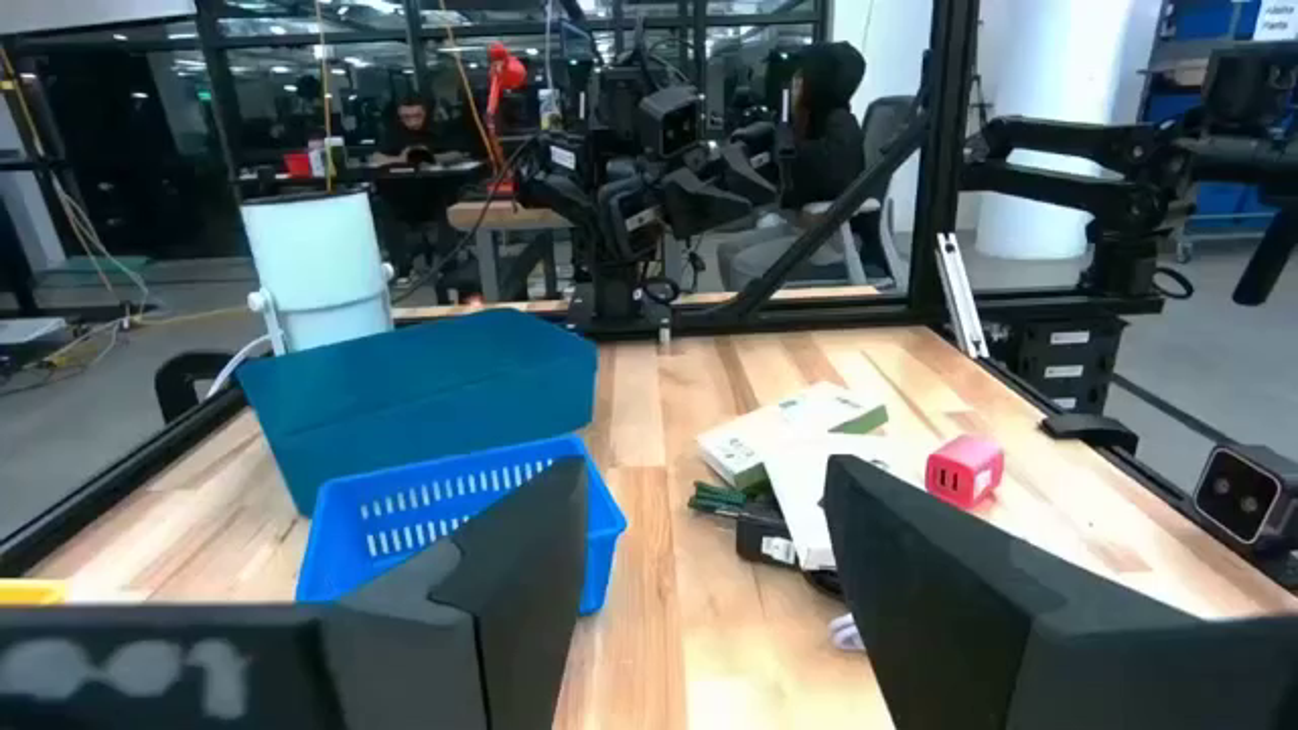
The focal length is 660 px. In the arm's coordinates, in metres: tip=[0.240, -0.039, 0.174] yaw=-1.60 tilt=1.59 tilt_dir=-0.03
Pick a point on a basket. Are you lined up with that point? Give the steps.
Basket: at (394, 507)
Where the gripper would land, going straight down: below the picture
Offset right in the picture: about -0.170 m
Offset up in the picture: about 0.246 m
Picture right, in the arm's axes = (cos(yaw), sin(yaw)) = (cos(-1.60), sin(-1.60)) = (-0.029, -1.000)
Picture up, in the arm's axes = (-sin(yaw), cos(yaw)) = (1.000, -0.029)
Move = offset right * picture right + offset up * picture up = -0.170 * (-0.029, -1.000) + 0.246 * (1.000, -0.029) = (0.251, 0.163) m
Goal = tip + move = (0.240, -0.039) + (0.251, 0.163) = (0.491, 0.124) m
Length of the move = sqrt(0.251^2 + 0.163^2) = 0.299 m
Lined up (within 0.02 m)? 0.299 >= 0.02, so no
